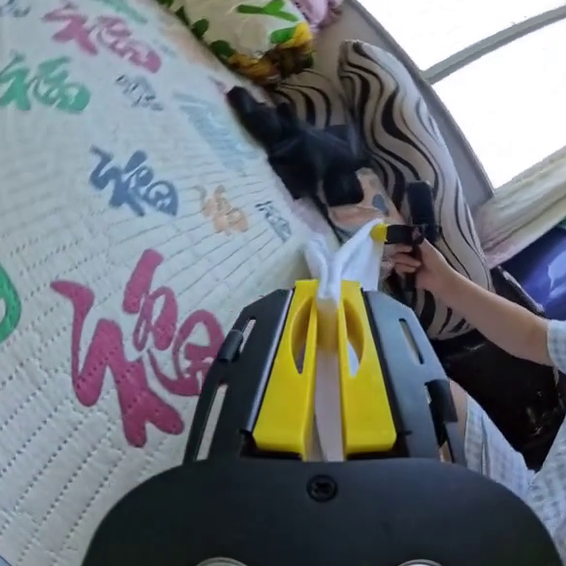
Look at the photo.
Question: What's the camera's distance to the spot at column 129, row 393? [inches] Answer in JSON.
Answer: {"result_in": 6.0}

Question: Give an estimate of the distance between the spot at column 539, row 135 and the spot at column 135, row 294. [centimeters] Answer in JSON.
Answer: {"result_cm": 191.7}

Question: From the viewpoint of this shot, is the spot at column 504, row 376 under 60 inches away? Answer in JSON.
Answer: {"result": true}

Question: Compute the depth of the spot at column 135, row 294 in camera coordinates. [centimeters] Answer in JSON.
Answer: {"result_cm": 18.7}

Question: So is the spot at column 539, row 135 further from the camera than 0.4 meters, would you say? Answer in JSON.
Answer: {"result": true}

